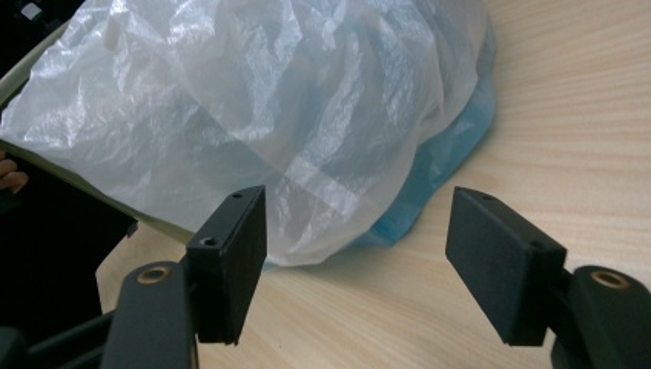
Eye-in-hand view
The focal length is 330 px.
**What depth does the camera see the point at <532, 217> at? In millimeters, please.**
147 mm

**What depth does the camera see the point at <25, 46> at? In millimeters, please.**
895 mm

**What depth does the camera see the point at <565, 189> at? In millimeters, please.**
144 mm

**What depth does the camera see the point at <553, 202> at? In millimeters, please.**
144 mm

